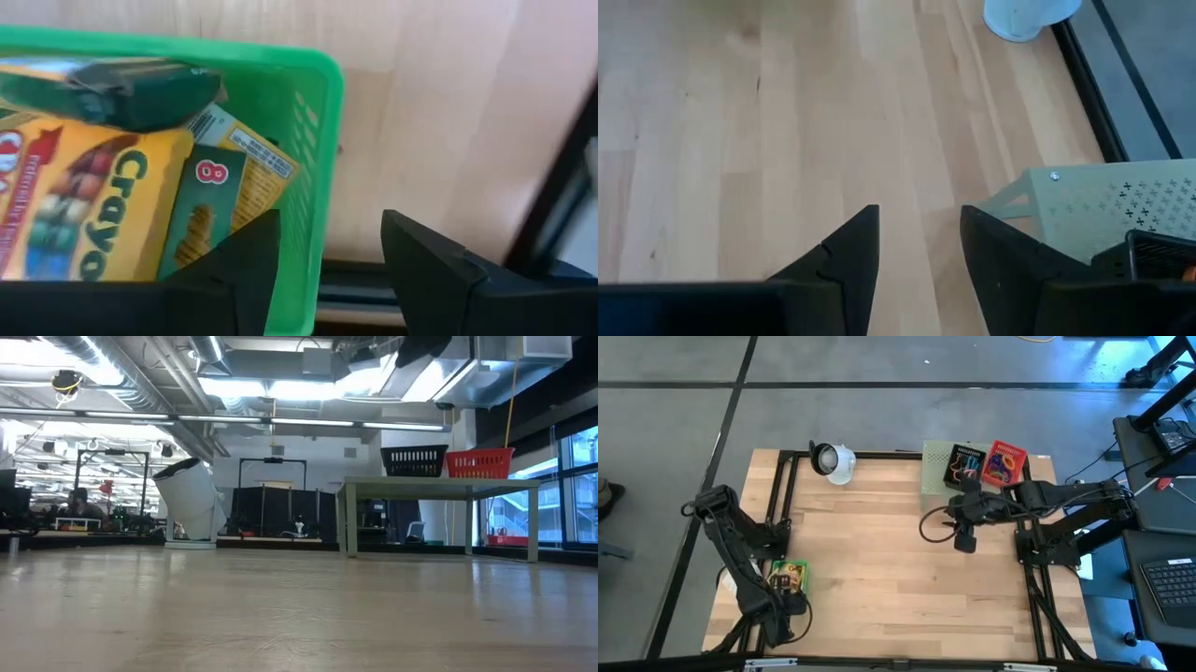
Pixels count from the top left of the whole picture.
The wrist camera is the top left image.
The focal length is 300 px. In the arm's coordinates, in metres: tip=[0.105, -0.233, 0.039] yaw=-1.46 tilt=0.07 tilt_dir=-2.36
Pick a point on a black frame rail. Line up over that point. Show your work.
Black frame rail: pixel (561, 187)
Where the gripper would land: (329, 223)
Gap right in the picture ≈ 0.131 m
Gap up in the picture ≈ -0.012 m (measured in the arm's xy plane; from this camera angle, the point appears above the landing spot)
Picture right, in the arm's axes = (cos(yaw), sin(yaw)) = (cos(-1.46), sin(-1.46)) = (0.111, -0.994)
Picture up, in the arm's axes = (-sin(yaw), cos(yaw)) = (0.994, 0.111)
Move = gap right × picture right + gap up × picture up = 0.131 × (0.111, -0.994) + (-0.012) × (0.994, 0.111) = (0.003, -0.132) m
New position = tip + move = (0.105, -0.233) + (0.003, -0.132) = (0.108, -0.365) m
Length of the move = √(0.003² + (-0.132)²) = 0.132 m
Lined up already (within 0.02 m)? 0.132 ≥ 0.02, so no
